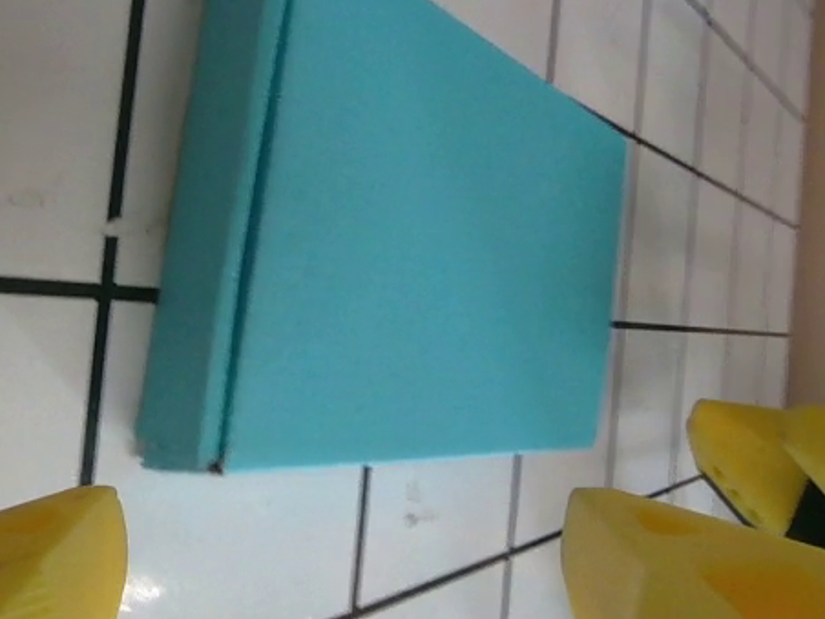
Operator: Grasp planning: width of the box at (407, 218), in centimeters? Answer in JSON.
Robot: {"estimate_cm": 12.8}
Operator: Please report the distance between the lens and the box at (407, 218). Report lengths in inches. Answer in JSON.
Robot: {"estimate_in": 7.8}
